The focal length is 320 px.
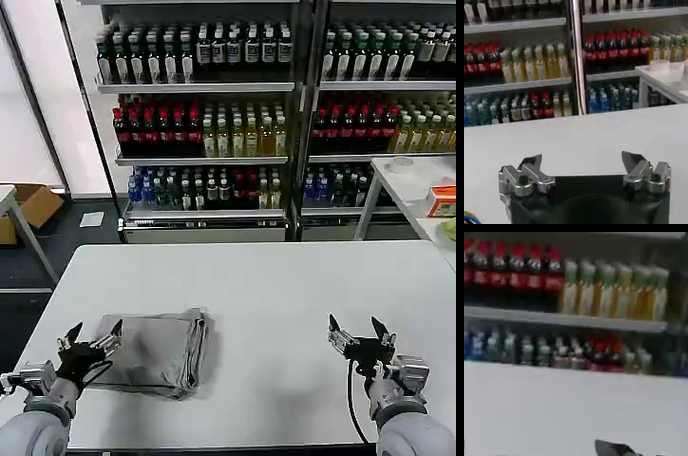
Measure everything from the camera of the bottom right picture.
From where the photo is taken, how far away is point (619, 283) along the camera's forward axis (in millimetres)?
1350

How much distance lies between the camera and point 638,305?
137.8 centimetres

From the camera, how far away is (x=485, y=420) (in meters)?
0.383

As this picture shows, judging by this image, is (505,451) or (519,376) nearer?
(505,451)

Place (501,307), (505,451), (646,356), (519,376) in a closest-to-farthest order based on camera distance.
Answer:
(505,451), (519,376), (501,307), (646,356)

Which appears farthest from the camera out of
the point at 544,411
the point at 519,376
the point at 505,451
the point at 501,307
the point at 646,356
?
the point at 646,356

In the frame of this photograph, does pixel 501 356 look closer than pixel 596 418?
No

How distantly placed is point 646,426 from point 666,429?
0.025 m

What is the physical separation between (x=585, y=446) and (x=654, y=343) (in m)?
1.198

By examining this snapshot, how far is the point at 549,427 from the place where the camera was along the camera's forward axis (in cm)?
39.5

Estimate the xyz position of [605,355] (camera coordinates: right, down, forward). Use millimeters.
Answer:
(117, 49, 1394)

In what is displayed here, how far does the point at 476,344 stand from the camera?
130.4 centimetres

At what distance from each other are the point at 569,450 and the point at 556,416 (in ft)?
0.241

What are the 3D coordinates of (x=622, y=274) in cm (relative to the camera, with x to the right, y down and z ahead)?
(17.2, -27.1, 134.1)

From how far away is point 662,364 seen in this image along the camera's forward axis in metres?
1.429

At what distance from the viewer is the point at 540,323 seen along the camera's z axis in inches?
60.46

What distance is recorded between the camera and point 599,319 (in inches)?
52.36

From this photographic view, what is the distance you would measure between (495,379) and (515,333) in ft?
3.261

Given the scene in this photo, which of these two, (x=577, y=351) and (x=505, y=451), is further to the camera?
(x=577, y=351)

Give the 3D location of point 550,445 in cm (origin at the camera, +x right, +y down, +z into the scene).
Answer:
(-2.9, 11.5, 36.0)

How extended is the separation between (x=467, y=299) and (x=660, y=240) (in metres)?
0.935

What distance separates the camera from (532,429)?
15.18 inches

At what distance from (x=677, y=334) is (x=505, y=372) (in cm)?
94.2
